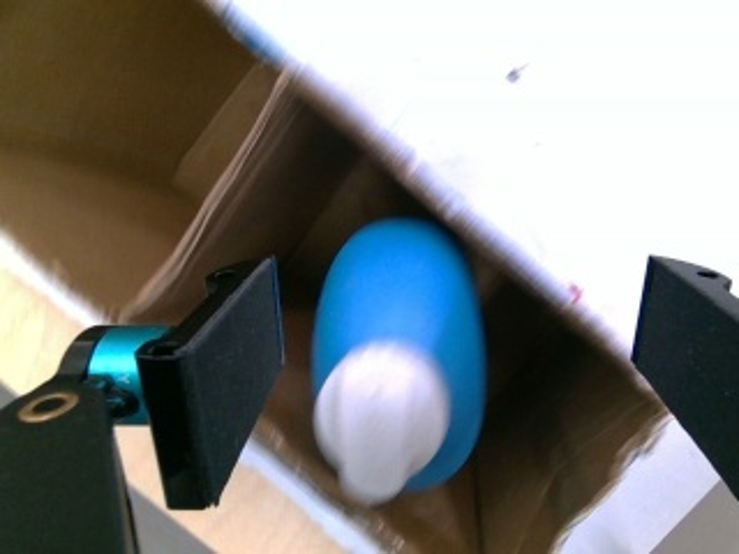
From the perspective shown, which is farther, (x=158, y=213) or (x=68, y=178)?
(x=158, y=213)

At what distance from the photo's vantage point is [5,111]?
206 mm

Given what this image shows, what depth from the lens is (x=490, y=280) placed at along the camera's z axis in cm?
30.6

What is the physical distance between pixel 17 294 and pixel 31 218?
21.0cm

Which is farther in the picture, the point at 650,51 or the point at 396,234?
the point at 650,51

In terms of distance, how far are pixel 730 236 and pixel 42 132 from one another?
14.09 inches

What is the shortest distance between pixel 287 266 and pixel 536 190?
0.164 metres

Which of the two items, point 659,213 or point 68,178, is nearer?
point 68,178

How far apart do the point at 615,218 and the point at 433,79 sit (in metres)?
0.137

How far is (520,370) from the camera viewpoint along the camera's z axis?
0.308 m

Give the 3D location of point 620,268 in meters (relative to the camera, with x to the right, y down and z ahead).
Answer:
(0.151, -0.005, 0.289)

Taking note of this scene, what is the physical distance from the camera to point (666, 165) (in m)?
0.279

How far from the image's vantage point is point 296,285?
1.092 feet

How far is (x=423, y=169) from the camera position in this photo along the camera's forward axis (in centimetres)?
30.3

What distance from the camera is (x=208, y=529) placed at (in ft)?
1.196

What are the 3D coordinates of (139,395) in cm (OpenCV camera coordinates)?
(-3.3, 1.7, 7.7)

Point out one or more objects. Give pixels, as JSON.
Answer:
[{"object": "bottle", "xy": [400, 312]}]

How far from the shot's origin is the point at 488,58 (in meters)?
0.290
